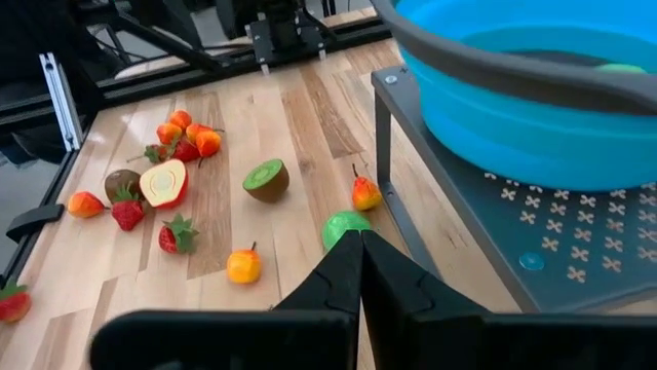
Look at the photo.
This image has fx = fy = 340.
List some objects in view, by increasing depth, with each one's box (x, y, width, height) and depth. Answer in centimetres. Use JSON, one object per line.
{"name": "blue collapsible basin", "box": [373, 0, 284, 191], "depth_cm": 10.2}
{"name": "gray metal rack", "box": [372, 67, 285, 245], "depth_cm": 14.3}
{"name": "orange yellow pear", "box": [227, 242, 35, 42], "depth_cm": 30.0}
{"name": "red strawberry", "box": [158, 214, 40, 40], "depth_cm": 32.9}
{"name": "orange yellow pear", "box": [352, 164, 30, 47], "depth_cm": 34.0}
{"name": "halved kiwi", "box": [242, 158, 47, 44], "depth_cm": 35.1}
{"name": "red strawberry", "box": [112, 183, 32, 48], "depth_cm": 37.2}
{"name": "halved red apple", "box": [140, 159, 48, 50], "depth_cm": 38.8}
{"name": "orange yellow pear", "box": [67, 191, 39, 27], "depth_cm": 39.1}
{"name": "brown kiwi", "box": [105, 170, 39, 33], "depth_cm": 39.6}
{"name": "red strawberry", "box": [171, 138, 29, 24], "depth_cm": 44.4}
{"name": "orange yellow pear", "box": [195, 131, 26, 26], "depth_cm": 44.7}
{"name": "orange yellow pear", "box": [185, 123, 30, 20], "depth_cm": 45.8}
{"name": "orange yellow pear", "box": [156, 123, 27, 22], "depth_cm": 47.1}
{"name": "orange yellow pear", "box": [168, 110, 24, 21], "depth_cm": 49.1}

